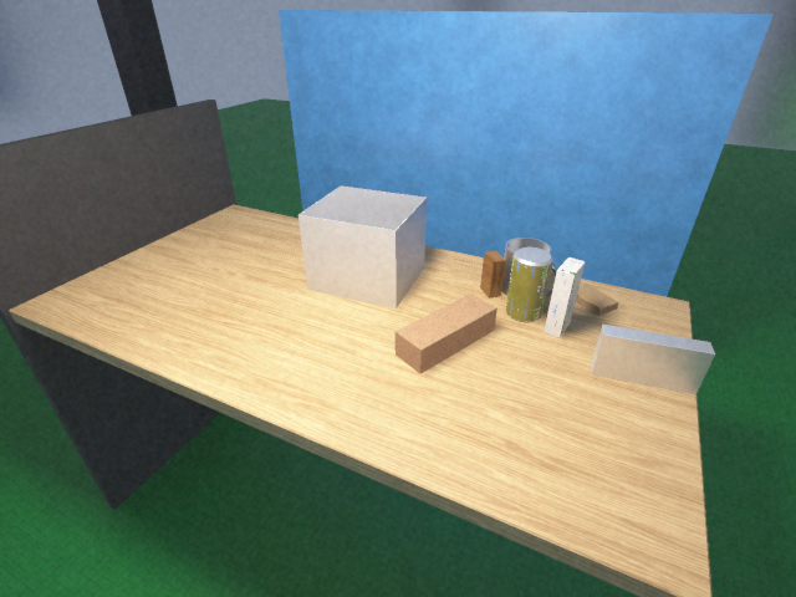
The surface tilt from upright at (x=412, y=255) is 0°.
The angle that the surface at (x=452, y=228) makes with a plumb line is 0°.
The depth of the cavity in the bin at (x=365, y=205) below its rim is 15.9 cm.
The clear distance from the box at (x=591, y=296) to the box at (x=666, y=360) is 14.2 cm.
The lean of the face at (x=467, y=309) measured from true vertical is 90°.
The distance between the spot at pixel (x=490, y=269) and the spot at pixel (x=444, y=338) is 21.8 cm.
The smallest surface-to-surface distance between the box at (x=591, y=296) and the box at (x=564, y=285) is 6.1 cm.
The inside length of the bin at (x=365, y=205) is 18.7 cm.
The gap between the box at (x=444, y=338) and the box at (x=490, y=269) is 7.4 cm.
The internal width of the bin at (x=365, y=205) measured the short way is 16.5 cm.
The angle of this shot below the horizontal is 33°.
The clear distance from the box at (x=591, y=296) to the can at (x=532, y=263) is 8.2 cm.
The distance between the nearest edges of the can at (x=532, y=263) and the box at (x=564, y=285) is 2.0 cm.
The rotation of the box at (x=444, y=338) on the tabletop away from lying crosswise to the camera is 40°.
